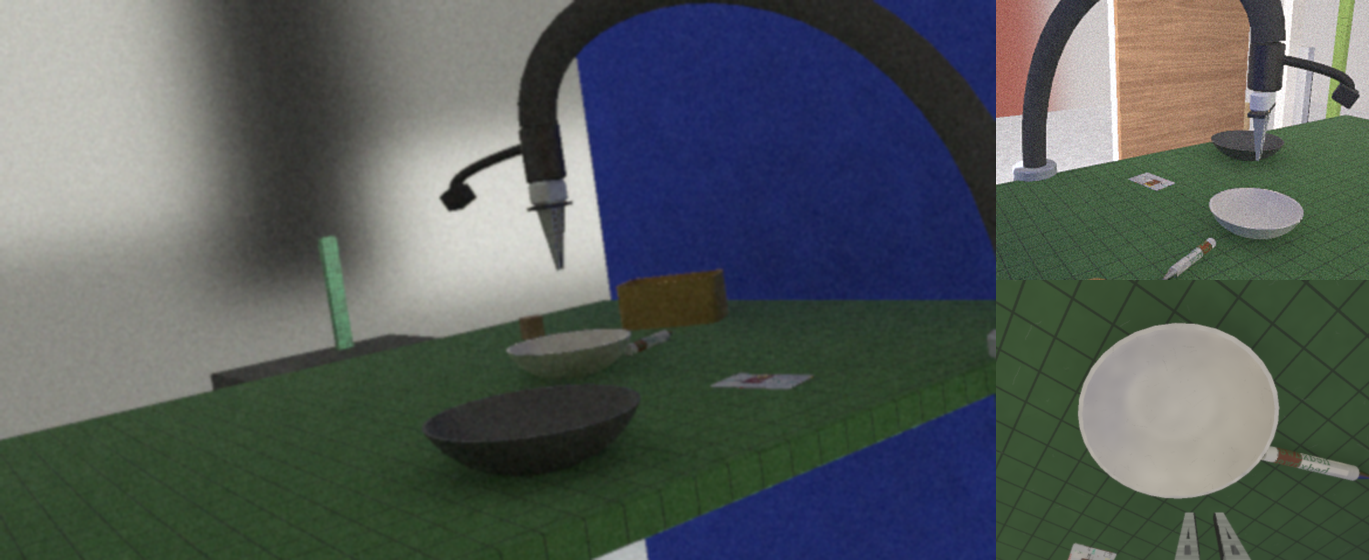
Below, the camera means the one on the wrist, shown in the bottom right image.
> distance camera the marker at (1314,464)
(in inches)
10.2 in
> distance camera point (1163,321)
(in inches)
8.0 in
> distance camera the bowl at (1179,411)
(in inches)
9.3 in
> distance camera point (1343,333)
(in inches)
8.5 in
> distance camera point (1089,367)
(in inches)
8.5 in
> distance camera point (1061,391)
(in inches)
8.9 in
